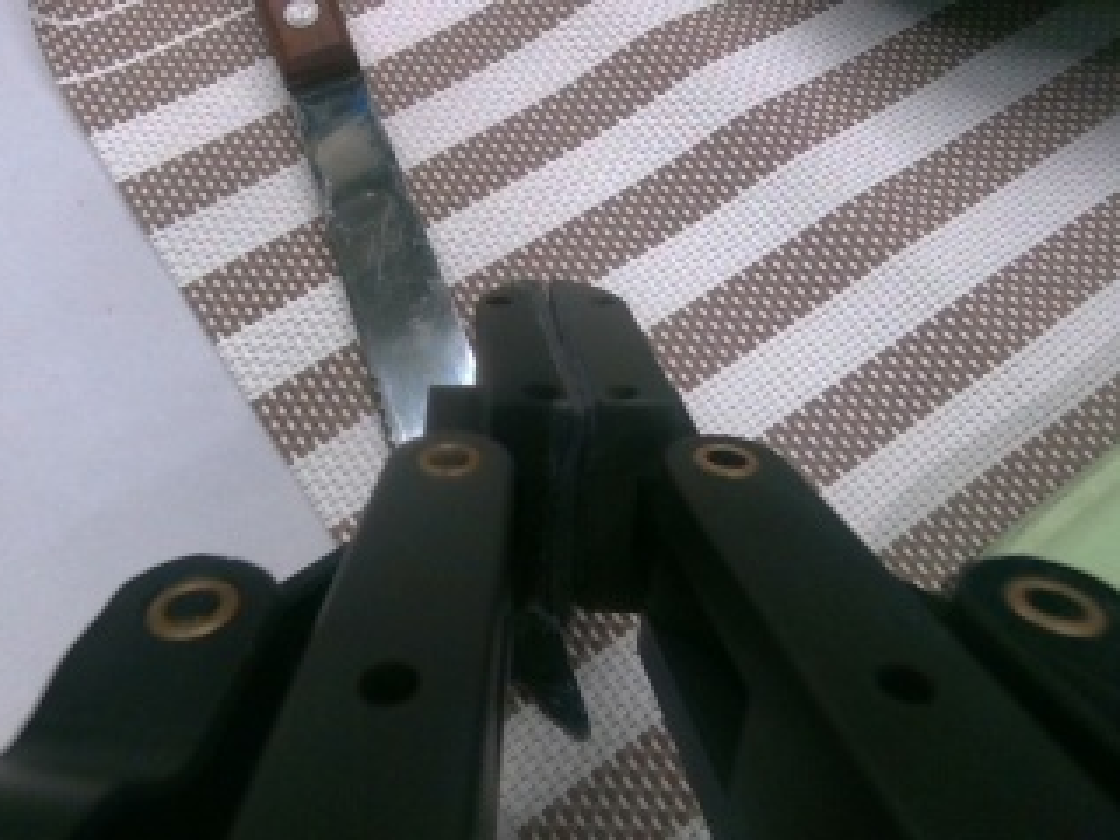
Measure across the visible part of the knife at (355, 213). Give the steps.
Real size: about 1.3 cm
Edge pixels: (326, 223), (406, 198)
Apparent size = sqrt((406 - 326)^2 + (223 - 198)^2) = 84 px
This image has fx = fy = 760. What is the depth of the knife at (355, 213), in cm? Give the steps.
Distance = focal length * real size / apparent size = 760 * 1.3 / 84 = 11.8 cm
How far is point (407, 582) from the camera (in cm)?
6.3
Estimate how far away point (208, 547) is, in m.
0.105
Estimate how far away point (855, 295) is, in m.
0.119
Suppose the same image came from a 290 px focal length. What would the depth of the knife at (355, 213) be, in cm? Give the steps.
Distance = focal length * real size / apparent size = 290 * 1.3 / 84 = 4.5 cm
